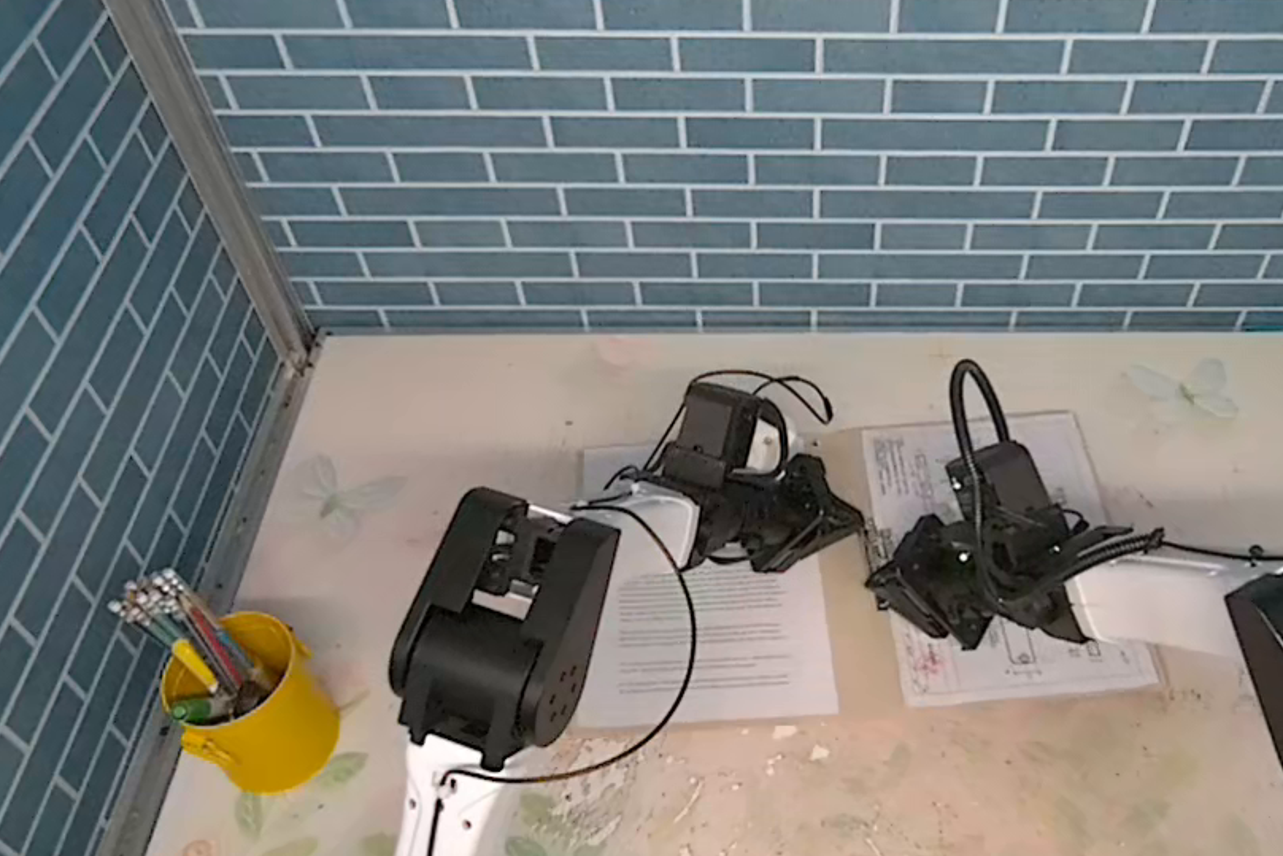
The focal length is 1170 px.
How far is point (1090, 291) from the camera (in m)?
1.242
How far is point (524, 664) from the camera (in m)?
0.624
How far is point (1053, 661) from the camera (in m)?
0.993
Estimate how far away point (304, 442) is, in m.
1.158
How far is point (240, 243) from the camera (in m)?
1.161
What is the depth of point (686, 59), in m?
1.037
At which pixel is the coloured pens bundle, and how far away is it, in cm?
(159, 604), 82.7 cm
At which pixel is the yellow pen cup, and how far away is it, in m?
(272, 721), 0.842 m
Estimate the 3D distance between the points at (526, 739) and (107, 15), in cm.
73.5
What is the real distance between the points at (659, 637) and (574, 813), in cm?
16.0
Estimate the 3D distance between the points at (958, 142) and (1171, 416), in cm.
35.2
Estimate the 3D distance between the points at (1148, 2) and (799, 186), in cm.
35.4
